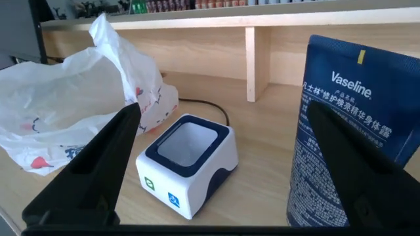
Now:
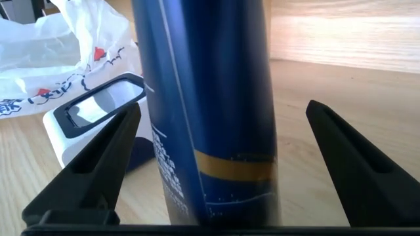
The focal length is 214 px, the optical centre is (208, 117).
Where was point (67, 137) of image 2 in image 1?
[183, 176]
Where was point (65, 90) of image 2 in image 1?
hidden
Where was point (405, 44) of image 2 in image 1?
hidden
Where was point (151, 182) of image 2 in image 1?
[234, 197]
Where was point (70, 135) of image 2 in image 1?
[186, 174]
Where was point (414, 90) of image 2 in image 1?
hidden
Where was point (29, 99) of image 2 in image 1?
hidden
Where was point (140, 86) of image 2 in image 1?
[212, 129]
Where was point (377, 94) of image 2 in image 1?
hidden
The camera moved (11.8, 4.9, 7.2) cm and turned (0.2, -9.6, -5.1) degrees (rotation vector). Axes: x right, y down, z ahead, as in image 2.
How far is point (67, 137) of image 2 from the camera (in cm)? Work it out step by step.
Same point in image 1: (183, 176)
Lens distortion: small
With the camera's turn undone = (183, 176) rotated by (-0.2, 9.6, 5.1) degrees = (214, 176)
Parallax in x = 214 - 67 = 147 px
Pixels from centre = 214 - 208 = 6 px
Depth = (focal length × move right - pixels from centre × move ahead) / parallax = (214 × 11.8 - 6 × 7.2) / 147 = (2525.2 - 43.2) / 147 = 2482 / 147 = 16.9 cm
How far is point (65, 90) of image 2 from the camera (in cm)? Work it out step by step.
Same point in image 1: hidden, so can't triangulate
Depth by eye ≈ 28.1 cm
